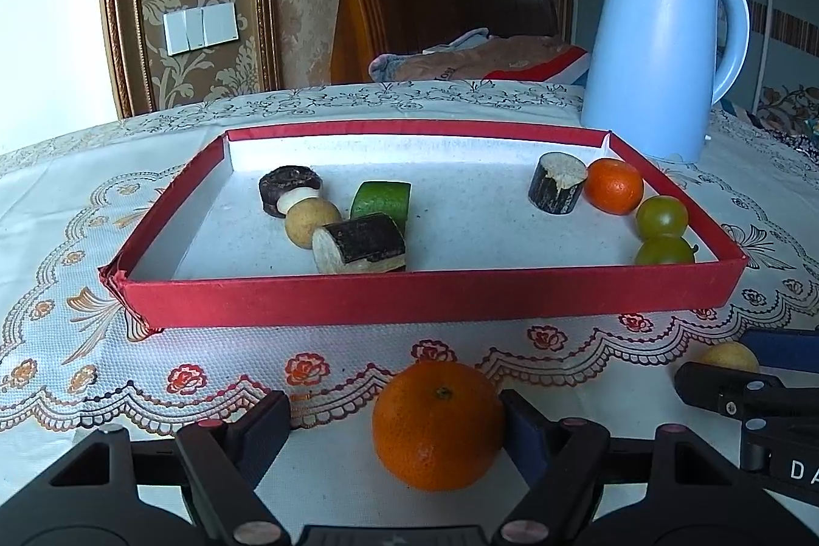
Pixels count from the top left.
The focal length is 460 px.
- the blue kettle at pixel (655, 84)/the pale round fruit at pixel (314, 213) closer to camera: the pale round fruit
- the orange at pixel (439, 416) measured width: 41 millimetres
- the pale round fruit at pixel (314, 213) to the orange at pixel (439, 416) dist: 147 millimetres
